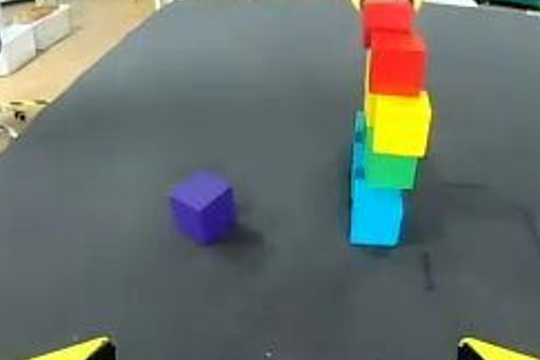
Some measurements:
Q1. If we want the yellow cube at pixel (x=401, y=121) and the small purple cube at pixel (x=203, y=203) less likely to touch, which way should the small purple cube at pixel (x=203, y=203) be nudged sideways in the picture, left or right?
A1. Left.

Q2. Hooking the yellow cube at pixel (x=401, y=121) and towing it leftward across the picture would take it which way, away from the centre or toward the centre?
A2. Toward the centre.

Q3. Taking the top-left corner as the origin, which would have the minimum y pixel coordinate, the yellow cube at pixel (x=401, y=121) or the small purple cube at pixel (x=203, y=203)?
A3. The yellow cube.

